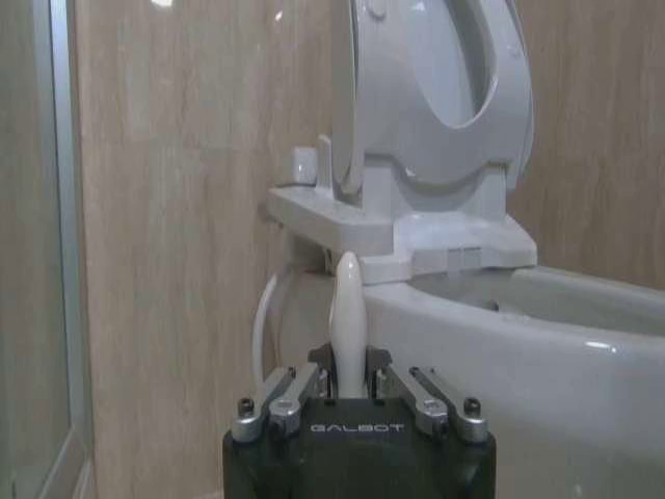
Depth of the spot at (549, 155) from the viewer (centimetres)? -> 92.3 centimetres
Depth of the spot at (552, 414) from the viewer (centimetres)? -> 29.2 centimetres
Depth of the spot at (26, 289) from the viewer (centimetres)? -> 55.7 centimetres
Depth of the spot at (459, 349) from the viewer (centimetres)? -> 34.1 centimetres
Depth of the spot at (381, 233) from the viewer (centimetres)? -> 34.3 centimetres
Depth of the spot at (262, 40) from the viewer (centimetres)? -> 77.0 centimetres
